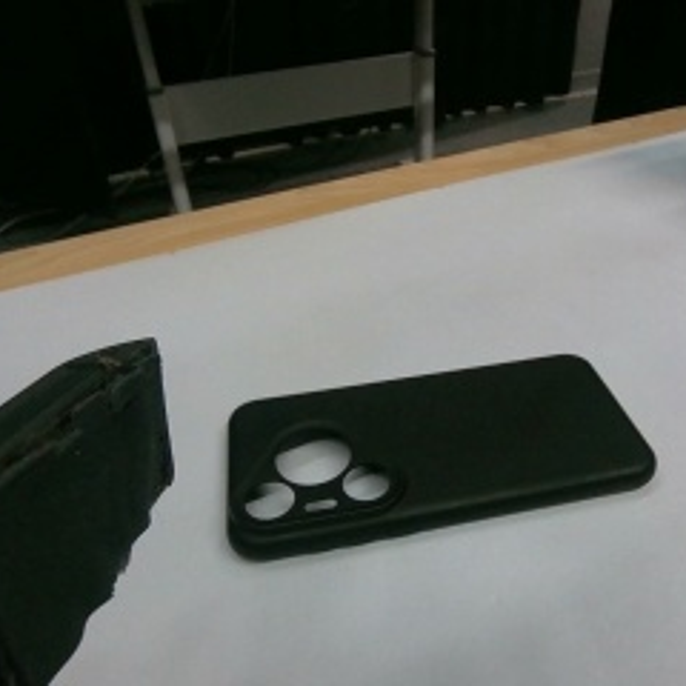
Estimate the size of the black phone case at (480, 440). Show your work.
Physical size ≈ 16.1 cm
Opposite edges: (231, 485), (627, 415)
Size in pixels = sqrt((627 - 231)^2 + (485 - 415)^2) = 402 px
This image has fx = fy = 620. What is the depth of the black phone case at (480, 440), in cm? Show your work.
Distance = focal length * physical size / size in pixels = 620 * 16.1 / 402 = 24.8 cm
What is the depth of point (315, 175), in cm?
205.8
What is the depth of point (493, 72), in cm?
247.8
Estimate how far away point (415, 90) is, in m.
1.845
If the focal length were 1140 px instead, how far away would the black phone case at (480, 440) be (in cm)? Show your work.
Distance = focal length * physical size / size in pixels = 1140 * 16.1 / 402 = 45.7 cm
